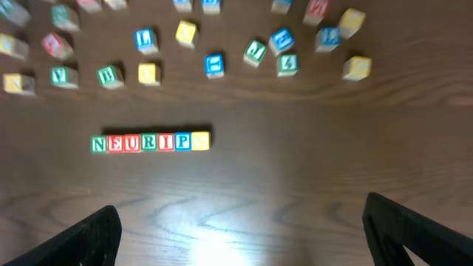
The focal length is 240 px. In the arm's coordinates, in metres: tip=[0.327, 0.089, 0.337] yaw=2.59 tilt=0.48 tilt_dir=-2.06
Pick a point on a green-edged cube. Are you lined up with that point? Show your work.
Green-edged cube: pixel (255, 52)
Where the gripper would land: (241, 159)
Gap right in the picture ≈ 0.024 m
Gap up in the picture ≈ 0.186 m
Picture right, in the arm's axes = (cos(yaw), sin(yaw)) = (cos(2.59), sin(2.59)) = (-0.852, 0.524)
Picture up, in the arm's axes = (-sin(yaw), cos(yaw)) = (-0.524, -0.852)
Move = gap right * picture right + gap up * picture up = 0.024 * (-0.852, 0.524) + 0.186 * (-0.524, -0.852) = (-0.118, -0.146) m
New position = tip + move = (0.327, 0.089) + (-0.118, -0.146) = (0.209, -0.057) m
Distance to move = sqrt((-0.118)^2 + (-0.146)^2) = 0.188 m
Lined up (within 0.02 m)? 0.188 >= 0.02, so no
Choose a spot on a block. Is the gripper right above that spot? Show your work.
Block: pixel (357, 69)
Where the gripper would land: (241, 159)
Gap right in the picture ≈ 0.197 m
Gap up in the picture ≈ 0.159 m
Picture right, in the arm's axes = (cos(yaw), sin(yaw)) = (cos(2.59), sin(2.59)) = (-0.852, 0.524)
Picture up, in the arm's axes = (-sin(yaw), cos(yaw)) = (-0.524, -0.852)
Move = gap right * picture right + gap up * picture up = 0.197 * (-0.852, 0.524) + 0.159 * (-0.524, -0.852) = (-0.251, -0.032) m
New position = tip + move = (0.327, 0.089) + (-0.251, -0.032) = (0.076, 0.057) m
Distance to move = sqrt((-0.251)^2 + (-0.032)^2) = 0.253 m
Lined up (within 0.02 m)? 0.253 >= 0.02, so no
